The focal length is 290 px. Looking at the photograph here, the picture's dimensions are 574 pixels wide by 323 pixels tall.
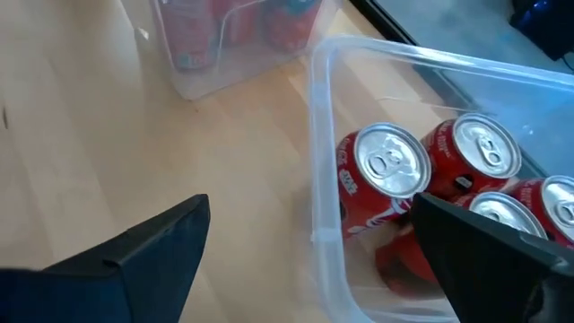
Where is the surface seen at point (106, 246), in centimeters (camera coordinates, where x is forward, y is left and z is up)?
(6.6, 4.1, -1.9)

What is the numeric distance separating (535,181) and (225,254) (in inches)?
9.85

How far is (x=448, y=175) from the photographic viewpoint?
0.692 ft

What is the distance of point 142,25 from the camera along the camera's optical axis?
365mm

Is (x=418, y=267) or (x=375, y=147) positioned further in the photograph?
(x=418, y=267)

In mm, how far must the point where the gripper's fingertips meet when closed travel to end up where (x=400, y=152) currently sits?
105

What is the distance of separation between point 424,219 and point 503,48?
2637mm

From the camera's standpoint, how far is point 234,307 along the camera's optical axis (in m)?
0.242

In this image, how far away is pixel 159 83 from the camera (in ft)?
1.082

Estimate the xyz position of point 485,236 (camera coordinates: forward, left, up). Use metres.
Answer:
(0.074, -0.051, -0.019)

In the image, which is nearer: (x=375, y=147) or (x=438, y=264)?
(x=438, y=264)

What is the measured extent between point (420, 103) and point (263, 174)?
0.814 ft

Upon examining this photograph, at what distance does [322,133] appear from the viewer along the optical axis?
0.513 ft

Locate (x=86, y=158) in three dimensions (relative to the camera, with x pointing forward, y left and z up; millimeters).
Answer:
(274, 191, 4)

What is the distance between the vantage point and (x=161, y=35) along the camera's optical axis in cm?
29.1

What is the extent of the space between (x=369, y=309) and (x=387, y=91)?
277 mm

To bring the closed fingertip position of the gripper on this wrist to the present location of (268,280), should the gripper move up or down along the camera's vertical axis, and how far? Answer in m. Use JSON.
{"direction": "down", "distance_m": 0.086}

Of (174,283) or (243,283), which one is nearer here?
(174,283)

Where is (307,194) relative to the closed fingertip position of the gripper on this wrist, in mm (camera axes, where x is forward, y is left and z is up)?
(194, -10, -15)

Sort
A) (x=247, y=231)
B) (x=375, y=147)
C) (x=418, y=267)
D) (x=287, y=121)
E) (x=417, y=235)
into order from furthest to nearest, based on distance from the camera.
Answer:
(x=287, y=121) > (x=247, y=231) > (x=418, y=267) > (x=375, y=147) > (x=417, y=235)

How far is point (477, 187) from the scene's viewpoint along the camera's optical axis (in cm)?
20.3

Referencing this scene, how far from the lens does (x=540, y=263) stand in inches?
2.40

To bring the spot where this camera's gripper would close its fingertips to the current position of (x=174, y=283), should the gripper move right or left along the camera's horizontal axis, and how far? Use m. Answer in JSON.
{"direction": "left", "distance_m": 0.042}

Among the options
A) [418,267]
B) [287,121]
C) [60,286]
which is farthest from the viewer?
[287,121]

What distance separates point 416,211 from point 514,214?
0.422 ft

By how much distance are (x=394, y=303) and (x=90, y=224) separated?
0.925 ft

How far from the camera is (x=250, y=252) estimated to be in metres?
0.265
